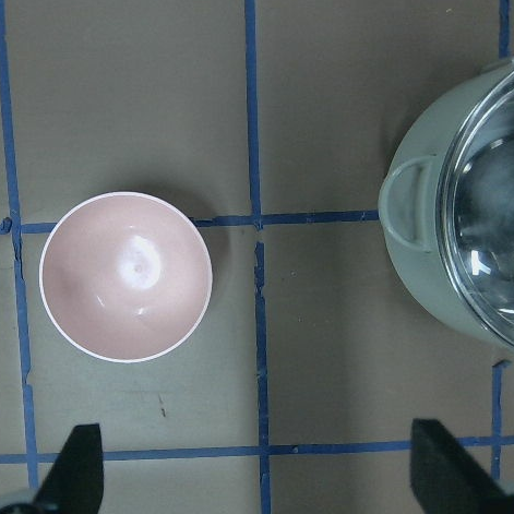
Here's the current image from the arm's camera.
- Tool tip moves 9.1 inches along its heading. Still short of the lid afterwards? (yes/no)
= yes
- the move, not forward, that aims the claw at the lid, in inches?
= right 9.4 and up 1.9
